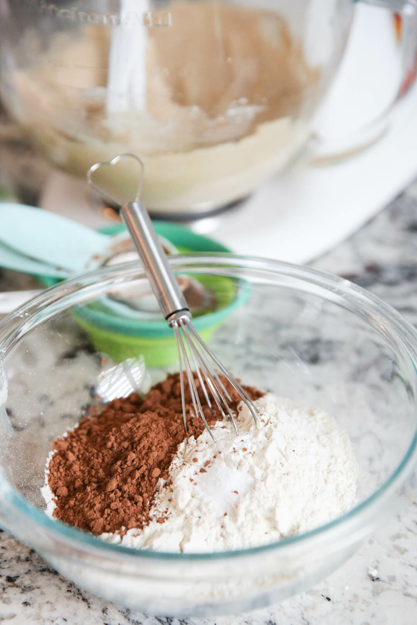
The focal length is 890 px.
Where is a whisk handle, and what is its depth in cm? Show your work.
Pixel: (153, 259)
Endpoints: (129, 202), (177, 312)
Span in pixels = √((177 − 129)² + (312 − 202)²) = 120 px
True span ≈ 6.1 cm
Distance from the camera = focal length × true span / span in pixels = 890 × 6.1 / 120 = 45.2 cm
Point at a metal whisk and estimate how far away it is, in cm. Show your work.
Pixel: (174, 307)
Endpoints: (107, 162), (237, 432)
Span in pixels = √((237 − 107)² + (432 − 162)²) = 300 px
True span ≈ 15.4 cm
Distance from the camera = focal length × true span / span in pixels = 890 × 15.4 / 300 = 45.7 cm
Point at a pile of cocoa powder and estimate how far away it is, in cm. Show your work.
Pixel: (124, 456)
Endpoints: (55, 516), (222, 377)
Span in pixels = √((222 − 55)² + (516 − 377)²) = 217 px
True span ≈ 10.6 cm
Distance from the camera = focal length × true span / span in pixels = 890 × 10.6 / 217 = 43.5 cm
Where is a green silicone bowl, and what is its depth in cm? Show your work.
Pixel: (159, 332)
Endpoints: (95, 345), (228, 251)
Span in pixels = √((228 − 95)² + (345 − 251)²) = 163 px
True span ≈ 9.2 cm
Distance from the camera = focal length × true span / span in pixels = 890 × 9.2 / 163 = 50.2 cm
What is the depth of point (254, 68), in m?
0.54
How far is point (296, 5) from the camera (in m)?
0.53
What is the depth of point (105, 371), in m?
0.50
